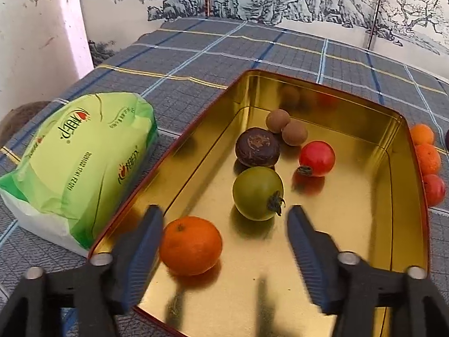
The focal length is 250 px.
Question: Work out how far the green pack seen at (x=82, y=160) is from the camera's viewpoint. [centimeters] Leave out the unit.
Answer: 14.1

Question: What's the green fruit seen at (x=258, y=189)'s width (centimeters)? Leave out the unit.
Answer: 3.3

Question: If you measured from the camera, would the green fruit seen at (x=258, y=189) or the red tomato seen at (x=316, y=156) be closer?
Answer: green fruit

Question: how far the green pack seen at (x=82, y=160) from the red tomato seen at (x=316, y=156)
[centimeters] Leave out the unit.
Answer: 17.2

